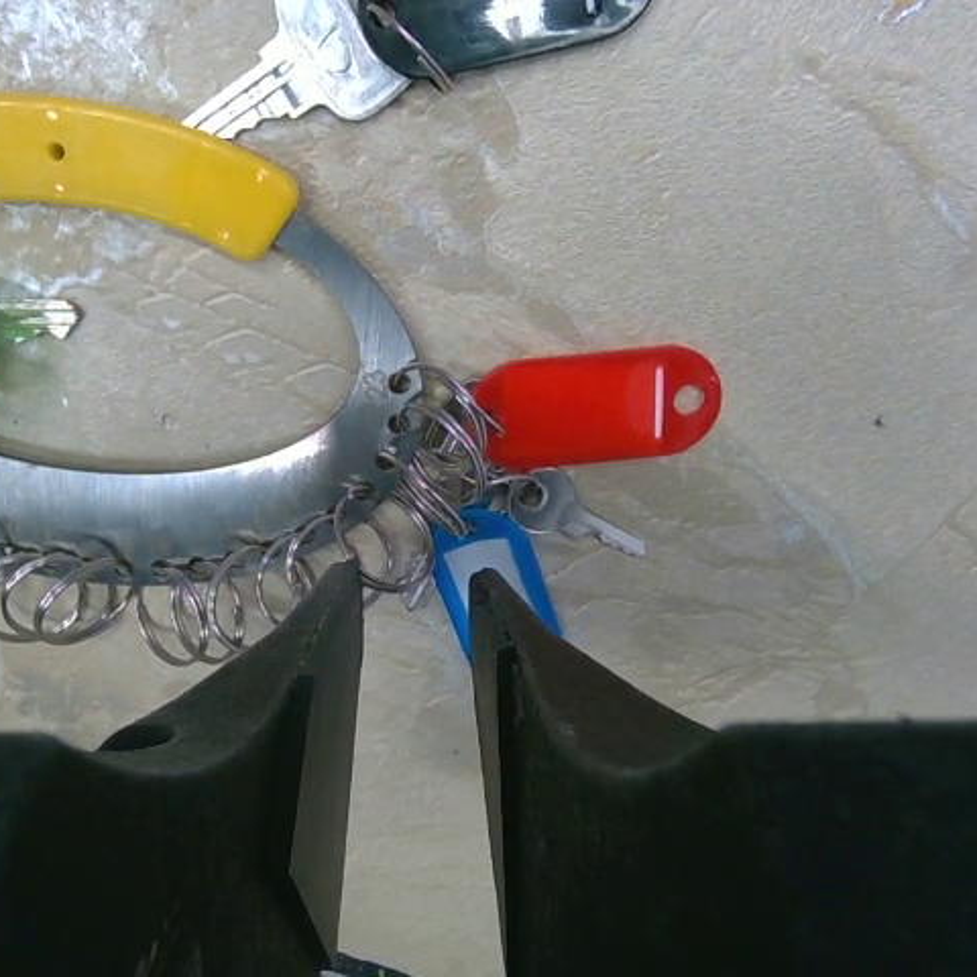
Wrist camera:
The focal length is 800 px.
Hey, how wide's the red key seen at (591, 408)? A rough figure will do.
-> 21 millimeters.
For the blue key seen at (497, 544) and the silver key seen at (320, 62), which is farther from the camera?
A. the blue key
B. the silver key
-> A
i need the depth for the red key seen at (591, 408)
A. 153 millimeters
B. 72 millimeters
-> A
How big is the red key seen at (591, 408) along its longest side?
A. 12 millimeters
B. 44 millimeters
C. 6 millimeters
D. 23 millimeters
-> B
